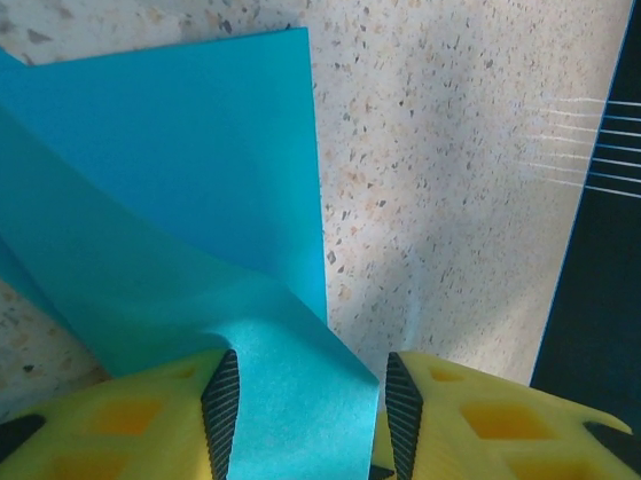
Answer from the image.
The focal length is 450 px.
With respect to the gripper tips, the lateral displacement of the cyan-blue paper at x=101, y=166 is 32 millimeters left.
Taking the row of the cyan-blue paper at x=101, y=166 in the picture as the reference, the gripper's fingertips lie below it.
